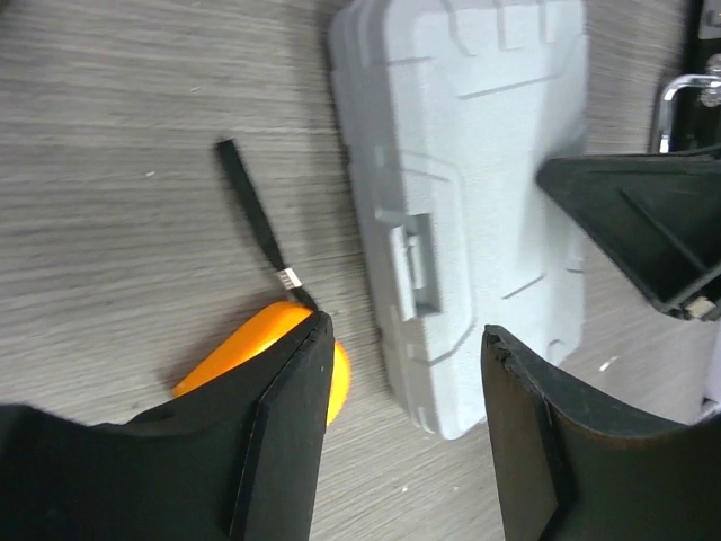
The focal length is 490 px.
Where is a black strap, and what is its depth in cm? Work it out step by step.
Location: (231, 162)
Opposite edges: (220, 142), (301, 304)
Apparent size = √((301 - 220)² + (304 - 142)²) = 181 px
Real size ≈ 6.9 cm
Depth = focal length × real size / apparent size = 490 × 6.9 / 181 = 18.7 cm
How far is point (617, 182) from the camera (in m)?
0.205
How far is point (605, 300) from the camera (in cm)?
39.6
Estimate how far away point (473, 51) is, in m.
0.180
